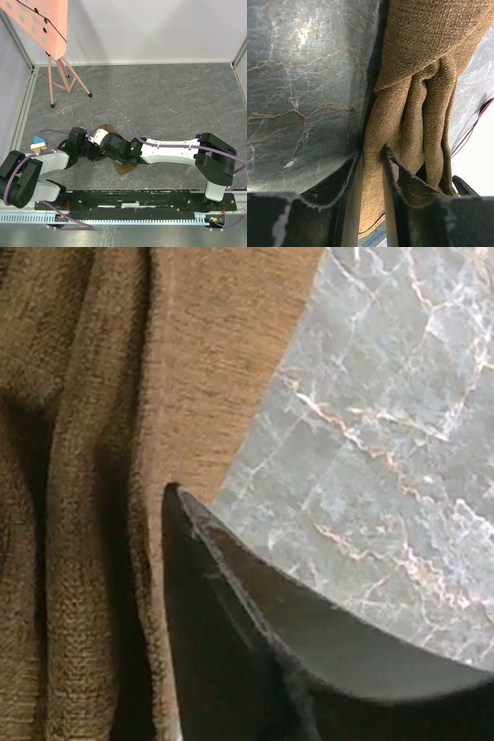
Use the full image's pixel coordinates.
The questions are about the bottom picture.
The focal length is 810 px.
Out of pixel (382,388) and pixel (196,313), which is closer in?
a: pixel (196,313)
b: pixel (382,388)
a
Roughly how far is pixel (119,486) from pixel (329,250) in the actual scene?
a: 42 mm
b: 87 mm
b
How far from the camera would you say pixel (53,518) is?
a: 86 mm
b: 167 mm
c: 326 mm
b
Let me know the depth of pixel (329,250).
a: 212 mm
b: 343 mm
c: 132 mm
d: 82 mm
a
Could you estimate how far pixel (119,486) is from the camera?
a: 38 mm
b: 81 mm
c: 174 mm
c
What's the depth to pixel (243,419)?
a: 198 mm
b: 513 mm
c: 319 mm
d: 123 mm
a
Pixel (363,289) — depth?
a: 552 mm
b: 350 mm
c: 221 mm
d: 871 mm
c
